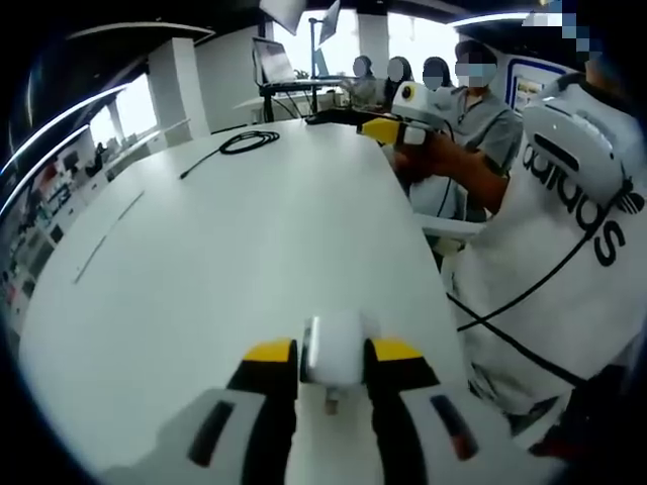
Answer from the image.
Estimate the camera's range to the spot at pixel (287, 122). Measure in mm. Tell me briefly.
Somewhere near 646 mm.

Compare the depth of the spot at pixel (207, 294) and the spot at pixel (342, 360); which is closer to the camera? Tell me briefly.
The spot at pixel (342, 360) is closer to the camera.

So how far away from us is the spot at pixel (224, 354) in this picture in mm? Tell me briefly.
Around 132 mm.

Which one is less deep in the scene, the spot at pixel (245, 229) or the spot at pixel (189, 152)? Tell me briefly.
Looks like the spot at pixel (245, 229).

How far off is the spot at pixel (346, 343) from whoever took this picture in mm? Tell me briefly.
I'd estimate 96 mm.

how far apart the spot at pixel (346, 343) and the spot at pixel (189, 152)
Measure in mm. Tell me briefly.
The distance is about 743 mm.

